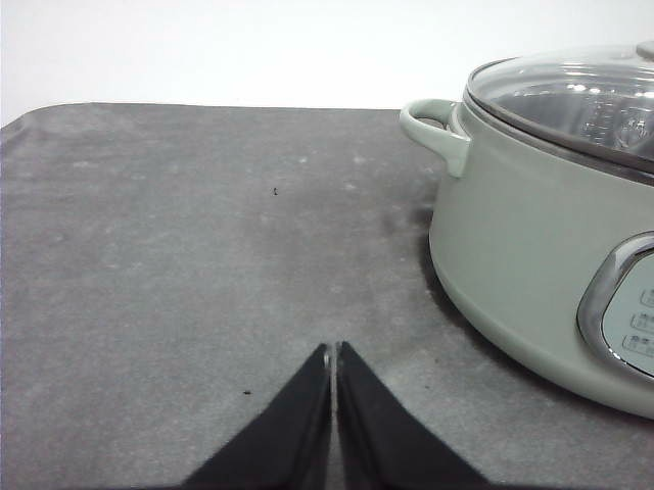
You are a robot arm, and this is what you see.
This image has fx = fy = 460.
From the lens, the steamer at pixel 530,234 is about 22.8 centimeters away.
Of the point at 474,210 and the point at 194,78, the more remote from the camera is the point at 194,78.
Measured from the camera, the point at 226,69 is 68.7 centimeters away.
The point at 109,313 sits 30.9 centimeters from the camera.
